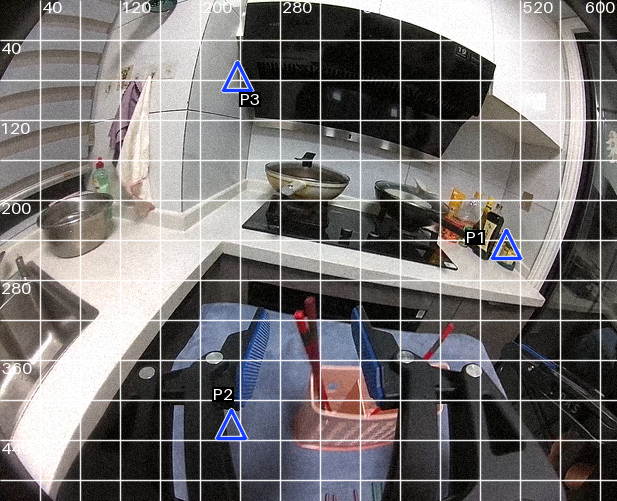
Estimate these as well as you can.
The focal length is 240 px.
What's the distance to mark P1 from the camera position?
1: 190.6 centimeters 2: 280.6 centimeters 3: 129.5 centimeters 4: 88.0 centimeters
4
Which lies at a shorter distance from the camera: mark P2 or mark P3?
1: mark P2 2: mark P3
1
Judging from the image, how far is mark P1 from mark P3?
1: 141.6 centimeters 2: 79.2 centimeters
1
